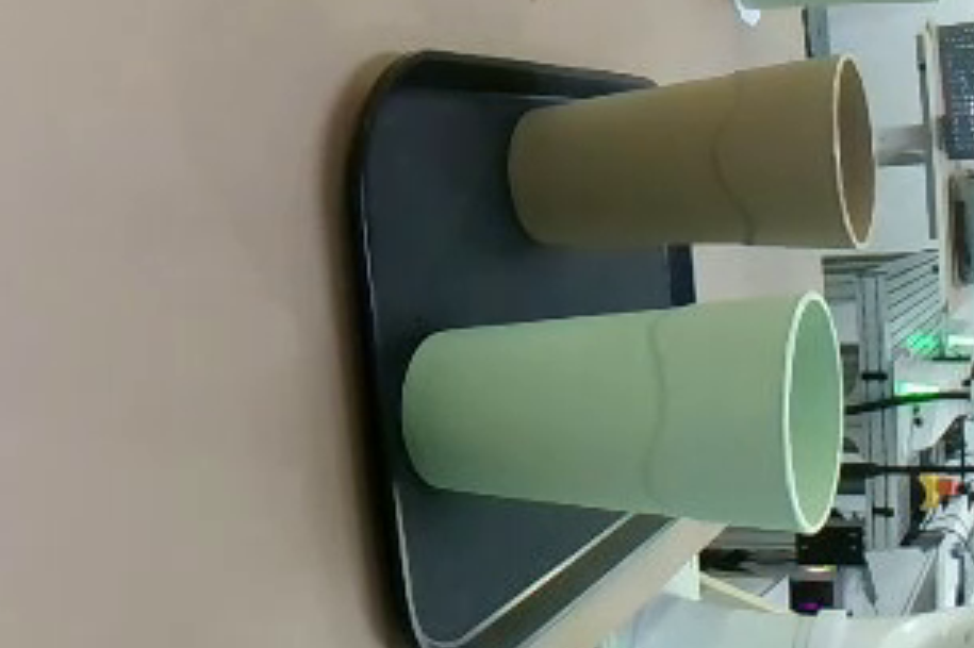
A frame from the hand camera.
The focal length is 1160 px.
> How wide should I open the fingers to get around the mint cup at 630,406? Reply in plain English.
To fit around the mint cup at 630,406, the fingers should spread 72 millimetres.
> What's the overall length of the mint cup at 630,406? Reply in plain English.
Lengthwise, the mint cup at 630,406 comes in at around 174 millimetres.
